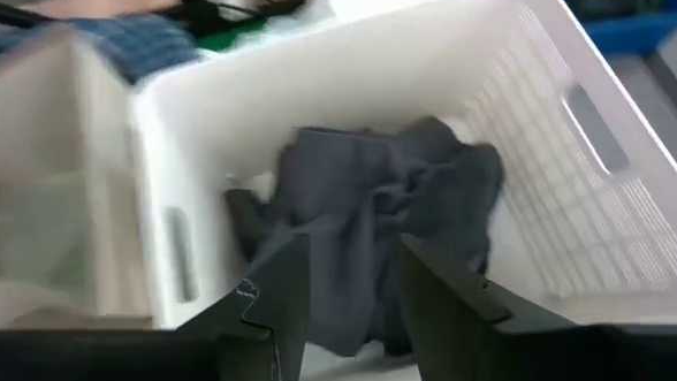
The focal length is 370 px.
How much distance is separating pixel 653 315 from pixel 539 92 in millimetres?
209

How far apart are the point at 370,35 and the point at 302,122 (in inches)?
4.97

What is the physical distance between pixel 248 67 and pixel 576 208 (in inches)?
13.01

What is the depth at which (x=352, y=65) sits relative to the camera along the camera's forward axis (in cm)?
36.5

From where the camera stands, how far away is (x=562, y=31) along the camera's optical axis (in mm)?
319

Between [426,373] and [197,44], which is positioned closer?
[426,373]

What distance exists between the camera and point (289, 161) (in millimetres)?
351

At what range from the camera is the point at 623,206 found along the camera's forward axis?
0.31m

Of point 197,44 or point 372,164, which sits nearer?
point 372,164

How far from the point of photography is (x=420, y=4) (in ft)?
1.07

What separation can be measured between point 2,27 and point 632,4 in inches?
74.65

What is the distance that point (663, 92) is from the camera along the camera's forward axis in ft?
4.87

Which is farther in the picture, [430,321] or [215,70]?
[215,70]

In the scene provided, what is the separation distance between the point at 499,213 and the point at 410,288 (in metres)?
0.41

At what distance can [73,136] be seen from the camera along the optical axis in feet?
1.41

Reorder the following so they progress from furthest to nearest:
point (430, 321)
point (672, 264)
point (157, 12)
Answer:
1. point (157, 12)
2. point (672, 264)
3. point (430, 321)

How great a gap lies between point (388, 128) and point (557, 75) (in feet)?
0.66

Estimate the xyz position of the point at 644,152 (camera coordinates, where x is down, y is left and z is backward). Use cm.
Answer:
(-2.8, -22.3, -27.8)

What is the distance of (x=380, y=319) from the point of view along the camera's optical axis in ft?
1.11

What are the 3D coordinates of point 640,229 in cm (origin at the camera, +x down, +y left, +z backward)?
(3.1, -23.6, -29.7)

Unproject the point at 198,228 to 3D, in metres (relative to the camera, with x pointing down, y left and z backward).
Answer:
(0.035, 0.131, -0.343)

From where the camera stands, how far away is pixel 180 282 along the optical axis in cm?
27.9

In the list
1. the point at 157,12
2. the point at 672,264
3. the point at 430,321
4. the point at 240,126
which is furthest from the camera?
the point at 157,12
